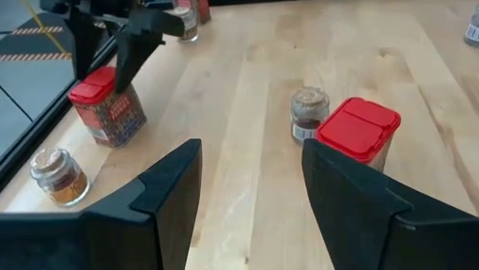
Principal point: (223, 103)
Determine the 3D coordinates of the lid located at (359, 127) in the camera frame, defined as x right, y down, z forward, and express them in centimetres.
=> (10.8, 1.9, 24.0)
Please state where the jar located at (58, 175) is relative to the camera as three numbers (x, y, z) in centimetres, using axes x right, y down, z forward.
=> (-16.4, 7.1, 30.1)
